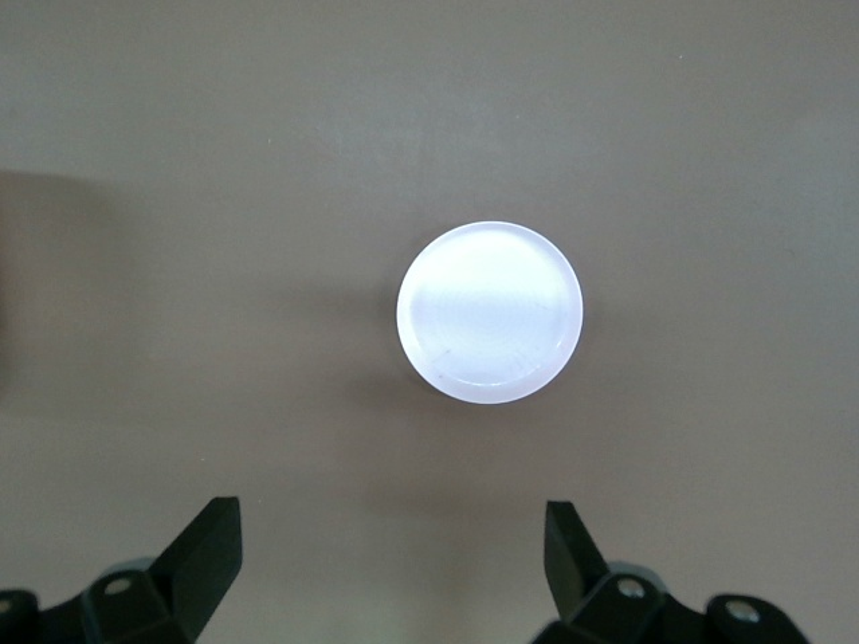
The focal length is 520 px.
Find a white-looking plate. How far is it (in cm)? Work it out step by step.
Pixel: (490, 311)
Endpoints: (397, 312), (581, 312)
Size in pixels = 581 - 397 = 184 px
True size ≈ 18.5 cm
Depth = focal length × true size / size in pixels = 520 × 18.5 / 184 = 52.3 cm
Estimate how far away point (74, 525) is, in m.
0.590
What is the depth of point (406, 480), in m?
0.572
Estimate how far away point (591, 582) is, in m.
0.113
